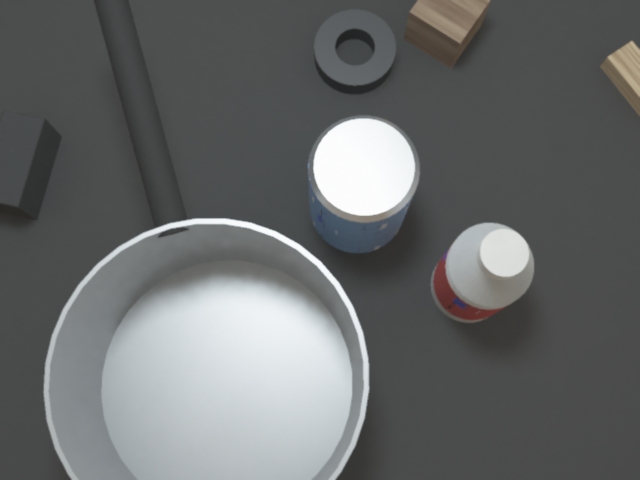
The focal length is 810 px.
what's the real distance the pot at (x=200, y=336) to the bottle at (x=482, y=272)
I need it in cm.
The straight-line distance between the pot at (x=200, y=336) and the bottle at (x=482, y=272) is 22.5 cm.
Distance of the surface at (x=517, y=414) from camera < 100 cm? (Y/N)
Y
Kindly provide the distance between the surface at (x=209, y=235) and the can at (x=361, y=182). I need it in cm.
The segment joining the surface at (x=209, y=235) and the can at (x=361, y=182) has a length of 11.0 cm.
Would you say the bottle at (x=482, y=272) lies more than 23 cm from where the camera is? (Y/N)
Y
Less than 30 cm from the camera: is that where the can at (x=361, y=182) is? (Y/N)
N
